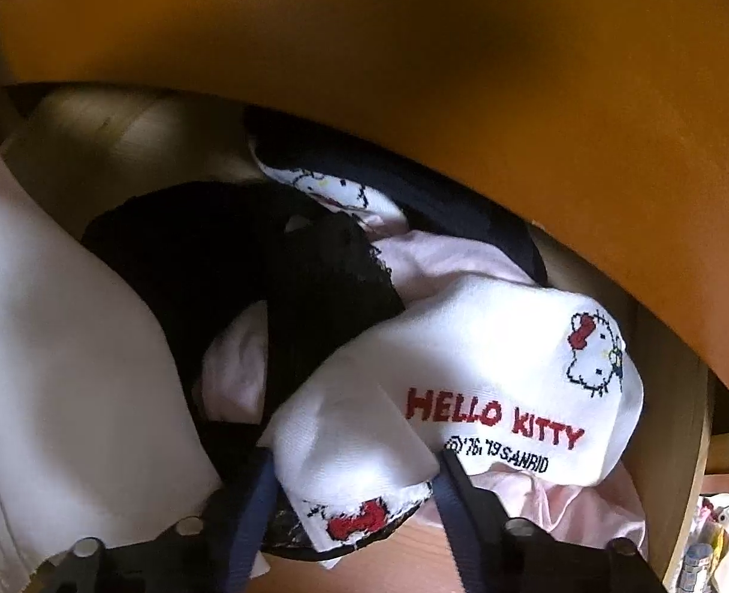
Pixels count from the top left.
Tell me if the white Hello Kitty underwear at (464, 392) is nearer to the camera than 3 in.
A) No
B) Yes
Answer: A)
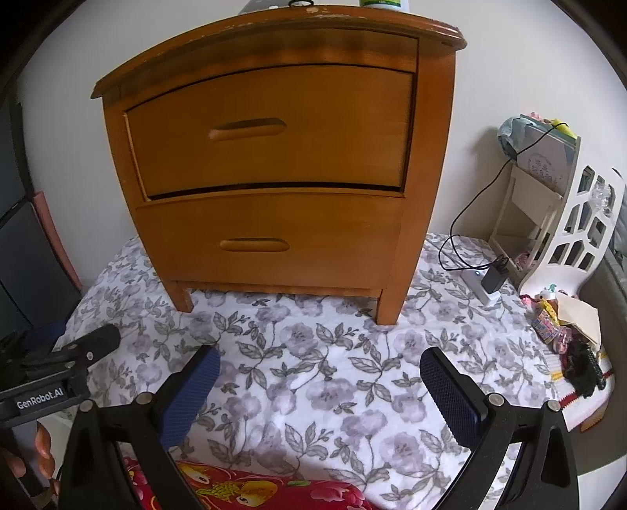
Tell me if the brown wooden nightstand at (274, 156) is nearer to the camera than 8 in.
A) Yes
B) No
Answer: B)
